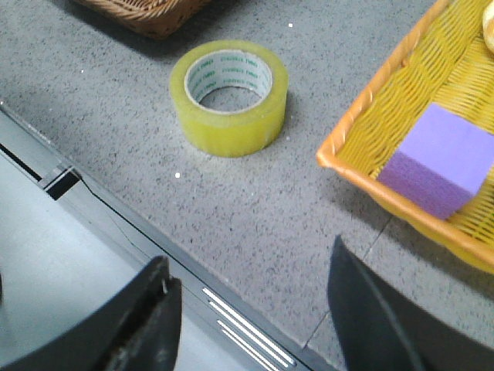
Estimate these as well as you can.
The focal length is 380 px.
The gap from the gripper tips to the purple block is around 20.7 cm.
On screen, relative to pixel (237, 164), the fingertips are lower.
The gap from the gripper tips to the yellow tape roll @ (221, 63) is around 30.8 cm.
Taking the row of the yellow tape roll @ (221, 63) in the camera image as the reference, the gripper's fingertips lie below it.
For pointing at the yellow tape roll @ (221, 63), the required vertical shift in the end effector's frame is up.
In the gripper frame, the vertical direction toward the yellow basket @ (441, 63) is up.
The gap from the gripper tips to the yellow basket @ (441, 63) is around 36.5 cm.
